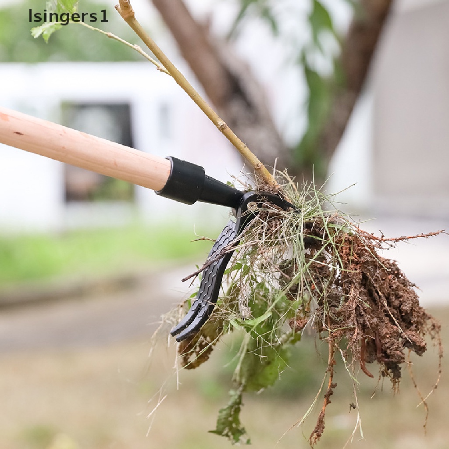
- How far away does the plant stem at (129, 44) sit from the point where this was shot in metres?
- Roughly 0.601 meters.
- Tell me the distance from the camera to the thin brown root at (326, 396). (in metres)
- Estimated at 0.600 meters.
- how far away is the uprooted weed from the camera in this shot
(in metres)
- Its depth is about 0.631 meters.
- Looking at this photo, is the spot at pixel (46, 147) farther from the camera than the spot at pixel (187, 361)? (yes/no)
- no
